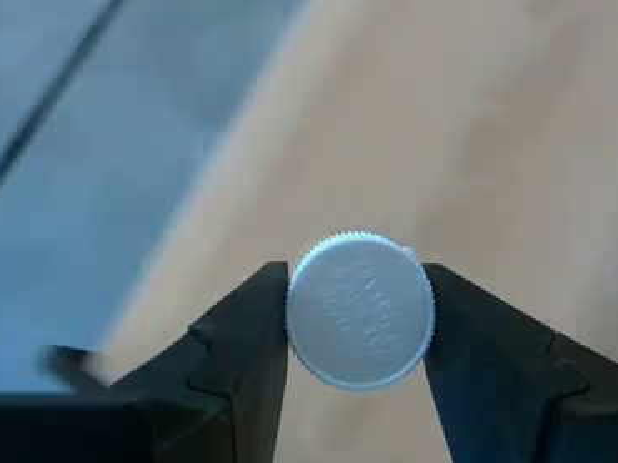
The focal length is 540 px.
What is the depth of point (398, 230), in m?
0.254
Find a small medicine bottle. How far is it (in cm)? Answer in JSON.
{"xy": [358, 313], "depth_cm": 9.2}
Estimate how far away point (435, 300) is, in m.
0.092
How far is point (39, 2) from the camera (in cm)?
188.1
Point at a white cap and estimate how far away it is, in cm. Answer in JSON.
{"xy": [302, 318], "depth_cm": 9.1}
